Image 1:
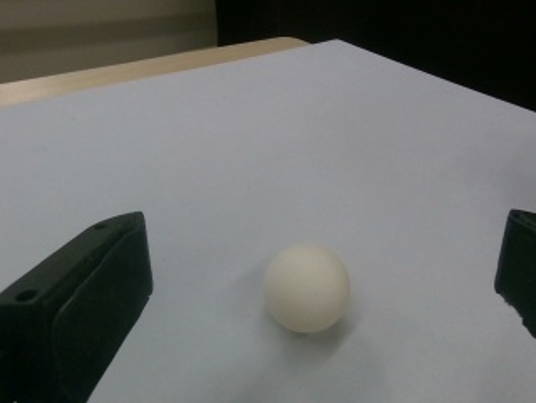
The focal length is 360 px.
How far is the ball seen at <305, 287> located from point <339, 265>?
About 0.8 inches.
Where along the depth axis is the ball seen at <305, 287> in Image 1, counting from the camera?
Maybe 6.0 inches.
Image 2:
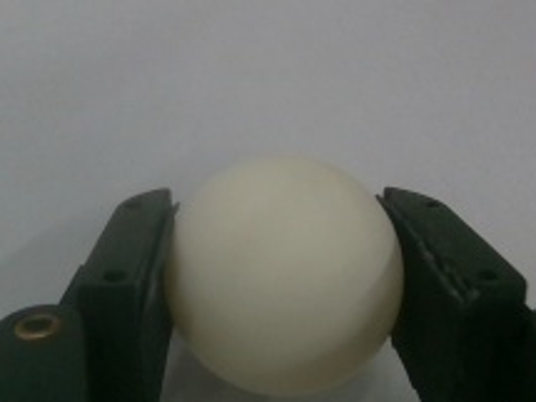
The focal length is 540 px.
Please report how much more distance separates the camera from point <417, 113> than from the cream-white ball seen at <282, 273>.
I'd say 3.8 inches.
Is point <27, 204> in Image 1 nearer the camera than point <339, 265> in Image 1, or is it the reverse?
Point <339, 265> in Image 1 is closest.
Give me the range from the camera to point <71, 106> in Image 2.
It's about 5.4 inches away.
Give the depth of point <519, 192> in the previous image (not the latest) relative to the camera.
I'd say 11.1 inches.
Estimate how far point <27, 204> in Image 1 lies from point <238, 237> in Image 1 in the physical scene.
Around 5.1 inches.
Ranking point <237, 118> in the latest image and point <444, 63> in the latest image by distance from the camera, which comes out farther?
Point <444, 63> in the latest image is farther.
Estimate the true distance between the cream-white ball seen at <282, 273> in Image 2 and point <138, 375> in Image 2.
About 0.9 inches, straight-line.
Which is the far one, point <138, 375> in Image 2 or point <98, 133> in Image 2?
Looks like point <98, 133> in Image 2.
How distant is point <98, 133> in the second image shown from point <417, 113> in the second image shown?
About 3.7 inches.
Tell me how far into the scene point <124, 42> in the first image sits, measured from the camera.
58.4 inches.
